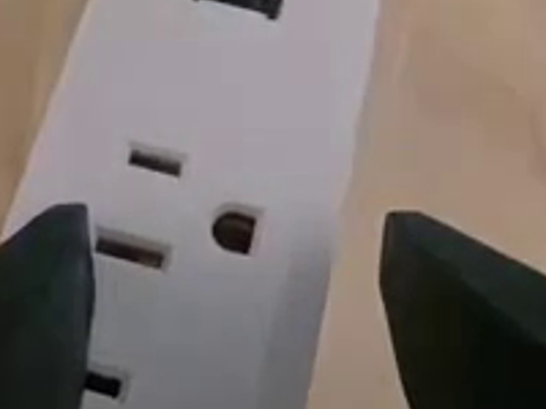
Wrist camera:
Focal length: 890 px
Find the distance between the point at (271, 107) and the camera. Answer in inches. 4.7 inches
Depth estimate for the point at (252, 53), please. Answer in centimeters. 12.2 centimeters
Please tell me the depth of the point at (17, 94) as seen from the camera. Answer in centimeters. 16.8 centimeters
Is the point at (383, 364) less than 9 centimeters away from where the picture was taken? No
